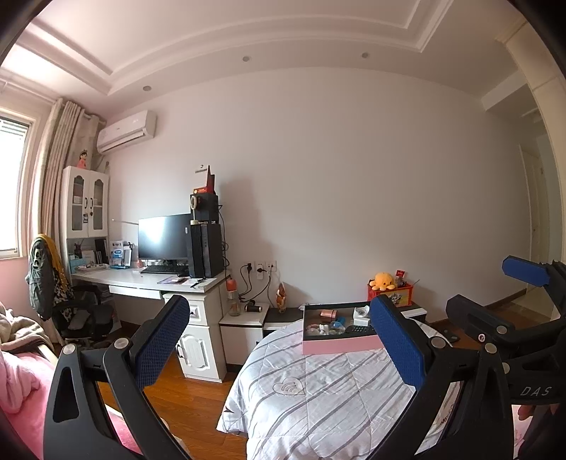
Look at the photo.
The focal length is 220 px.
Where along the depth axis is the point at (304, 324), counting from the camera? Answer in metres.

Around 0.60 m.

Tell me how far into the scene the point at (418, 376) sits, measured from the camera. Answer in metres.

Around 0.06 m.

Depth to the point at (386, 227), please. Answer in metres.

Around 1.62 m.

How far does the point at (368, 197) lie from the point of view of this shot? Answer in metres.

Around 1.64 m.

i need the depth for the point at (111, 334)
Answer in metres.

Around 1.61 m.

